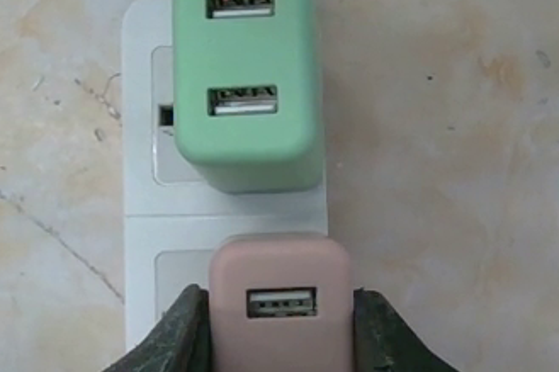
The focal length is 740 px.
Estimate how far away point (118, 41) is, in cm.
22.1
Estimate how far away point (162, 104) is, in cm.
19.8
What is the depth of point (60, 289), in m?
0.215
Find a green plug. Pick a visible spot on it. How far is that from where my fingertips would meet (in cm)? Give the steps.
Where the fingertips would meet: at (293, 308), depth ≈ 14.9 cm
Green plug: at (245, 39), depth ≈ 13.1 cm
Ahead = object depth - fingertip depth = 13.1 - 14.9 = -1.8 cm
Right of the fingertips ≈ -0.8 cm
Down from the fingertips ≈ -5.0 cm
Distance = √(ahead² + right² + down²) = √((-1.8)² + (-0.8)² + (-5.0)²) = 5.4 cm
